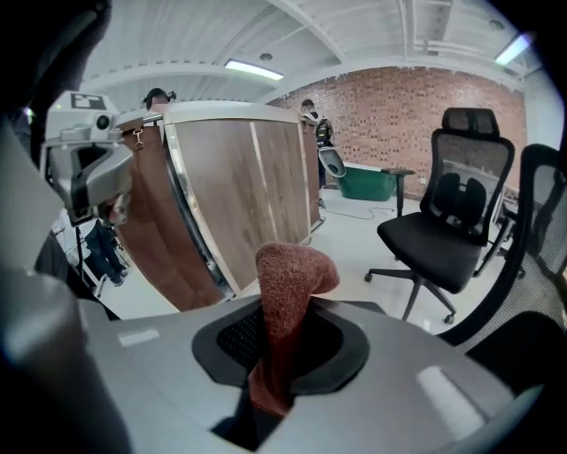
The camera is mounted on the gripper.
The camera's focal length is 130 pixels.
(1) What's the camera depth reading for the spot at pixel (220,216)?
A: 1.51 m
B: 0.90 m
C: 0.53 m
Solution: C
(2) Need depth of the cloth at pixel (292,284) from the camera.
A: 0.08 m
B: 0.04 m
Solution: A
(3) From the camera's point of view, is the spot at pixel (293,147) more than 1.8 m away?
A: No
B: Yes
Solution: A
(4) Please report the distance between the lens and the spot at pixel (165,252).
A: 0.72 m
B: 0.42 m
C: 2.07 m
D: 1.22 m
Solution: B
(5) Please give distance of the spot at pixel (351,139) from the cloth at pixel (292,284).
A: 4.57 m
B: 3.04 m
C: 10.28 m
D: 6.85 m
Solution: B
